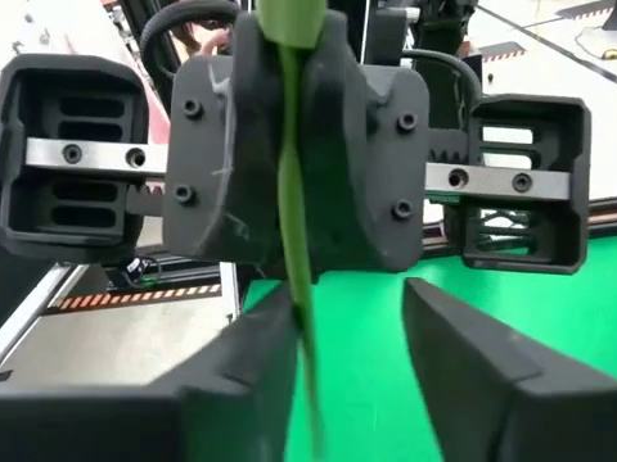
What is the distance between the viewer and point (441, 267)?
0.679 meters

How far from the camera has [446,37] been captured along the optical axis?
1.266 ft

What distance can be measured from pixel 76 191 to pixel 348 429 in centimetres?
43.9

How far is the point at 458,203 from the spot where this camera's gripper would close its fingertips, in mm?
67

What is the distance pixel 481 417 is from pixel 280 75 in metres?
0.075

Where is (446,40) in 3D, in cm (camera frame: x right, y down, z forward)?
(12.8, -17.7, 38.7)

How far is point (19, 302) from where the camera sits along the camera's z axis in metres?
2.578

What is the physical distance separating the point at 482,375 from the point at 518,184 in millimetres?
99

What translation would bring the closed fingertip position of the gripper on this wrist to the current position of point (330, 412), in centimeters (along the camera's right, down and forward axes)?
(1.8, 20.4, 40.3)

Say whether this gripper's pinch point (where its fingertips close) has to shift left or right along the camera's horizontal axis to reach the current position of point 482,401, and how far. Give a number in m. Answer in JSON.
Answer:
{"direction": "right", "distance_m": 0.020}

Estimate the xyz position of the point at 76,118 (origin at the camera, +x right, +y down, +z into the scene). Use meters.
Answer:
(-0.085, -0.041, 0.151)

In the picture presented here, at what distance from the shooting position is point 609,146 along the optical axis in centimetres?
232.2

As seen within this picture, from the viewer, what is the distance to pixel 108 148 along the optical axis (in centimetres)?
14.4

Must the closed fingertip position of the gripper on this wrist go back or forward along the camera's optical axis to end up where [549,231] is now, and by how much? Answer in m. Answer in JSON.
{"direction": "forward", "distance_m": 0.043}

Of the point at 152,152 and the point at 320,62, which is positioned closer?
the point at 320,62

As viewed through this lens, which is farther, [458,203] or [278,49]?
[458,203]

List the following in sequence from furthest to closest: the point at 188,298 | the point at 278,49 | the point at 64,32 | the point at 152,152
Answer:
1. the point at 64,32
2. the point at 188,298
3. the point at 152,152
4. the point at 278,49

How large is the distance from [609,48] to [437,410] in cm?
437.0

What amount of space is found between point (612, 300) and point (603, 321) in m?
0.041

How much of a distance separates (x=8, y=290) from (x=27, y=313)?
0.603 feet

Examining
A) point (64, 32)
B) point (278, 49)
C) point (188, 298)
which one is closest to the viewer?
point (278, 49)

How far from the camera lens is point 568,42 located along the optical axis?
373.4cm

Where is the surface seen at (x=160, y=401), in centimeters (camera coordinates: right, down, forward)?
(-1.4, 1.6, 3.8)

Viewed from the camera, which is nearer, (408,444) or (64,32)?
(408,444)

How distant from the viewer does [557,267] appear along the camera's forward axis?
0.486 ft

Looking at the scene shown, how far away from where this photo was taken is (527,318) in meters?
0.557

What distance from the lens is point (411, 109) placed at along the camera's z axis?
130 mm
